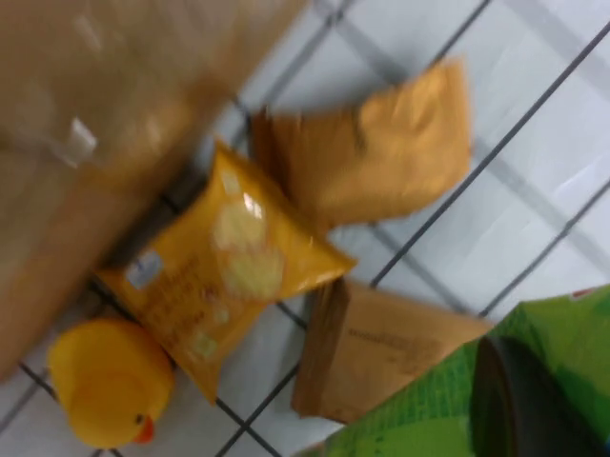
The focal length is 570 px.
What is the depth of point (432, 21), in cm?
23.2
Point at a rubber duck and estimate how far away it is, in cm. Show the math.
Pixel: (110, 396)
Endpoints: (56, 397), (171, 366)
Apparent size = √((171 - 56)² + (397 - 366)²) = 119 px
Real size ≈ 4.6 cm
Depth = focal length · real size / apparent size = 570 · 4.6 / 119 = 22.0 cm
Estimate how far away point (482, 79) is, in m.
0.23
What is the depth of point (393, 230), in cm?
23.9
